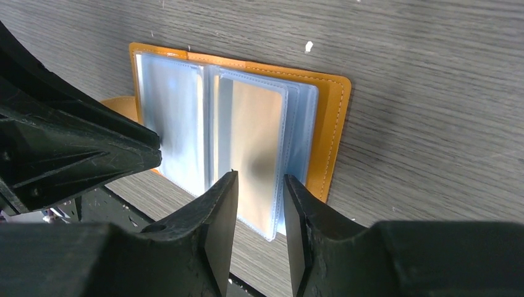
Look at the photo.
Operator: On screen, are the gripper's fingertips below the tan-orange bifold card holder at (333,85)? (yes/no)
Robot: yes
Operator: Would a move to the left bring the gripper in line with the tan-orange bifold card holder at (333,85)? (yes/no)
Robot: no
